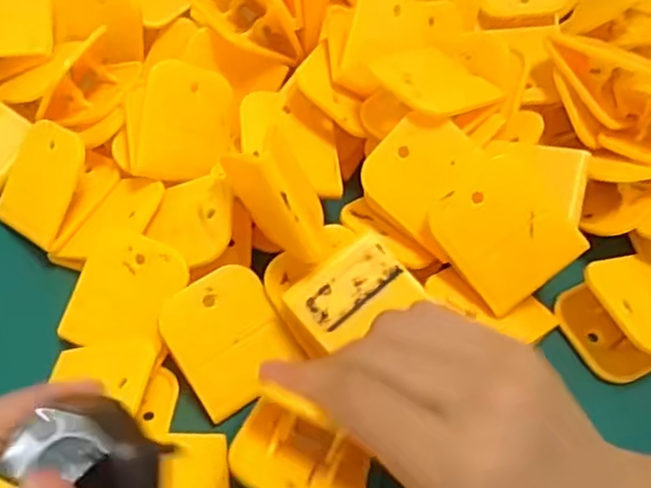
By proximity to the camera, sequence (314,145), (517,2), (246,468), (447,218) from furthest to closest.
(517,2) → (314,145) → (447,218) → (246,468)

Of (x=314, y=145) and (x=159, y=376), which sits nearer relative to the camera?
(x=159, y=376)

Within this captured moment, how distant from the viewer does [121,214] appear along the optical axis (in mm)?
303

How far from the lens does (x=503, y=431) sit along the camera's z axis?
0.613 feet

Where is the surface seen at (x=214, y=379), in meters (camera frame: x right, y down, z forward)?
(-0.047, 0.057, 0.277)

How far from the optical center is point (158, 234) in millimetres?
291

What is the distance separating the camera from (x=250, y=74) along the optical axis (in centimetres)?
33.8

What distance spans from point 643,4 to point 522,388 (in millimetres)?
270

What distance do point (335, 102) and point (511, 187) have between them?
0.301ft

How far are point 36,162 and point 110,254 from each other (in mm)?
67

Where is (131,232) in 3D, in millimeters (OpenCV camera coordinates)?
(-87, -5, 293)

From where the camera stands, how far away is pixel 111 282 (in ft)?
0.939

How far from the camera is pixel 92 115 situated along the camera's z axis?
1.112 ft

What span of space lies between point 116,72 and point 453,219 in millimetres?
199

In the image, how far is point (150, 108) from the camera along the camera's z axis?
304 millimetres

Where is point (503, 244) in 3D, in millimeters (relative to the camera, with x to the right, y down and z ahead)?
(73, 0, 275)

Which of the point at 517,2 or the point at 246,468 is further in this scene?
the point at 517,2

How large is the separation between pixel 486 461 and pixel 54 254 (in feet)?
0.724

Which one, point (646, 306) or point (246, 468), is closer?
point (246, 468)

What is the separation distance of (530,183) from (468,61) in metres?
0.073

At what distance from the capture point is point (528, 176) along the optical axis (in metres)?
0.283

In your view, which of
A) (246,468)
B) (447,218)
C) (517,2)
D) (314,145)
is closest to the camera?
(246,468)

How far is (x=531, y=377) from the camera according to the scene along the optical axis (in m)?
0.196
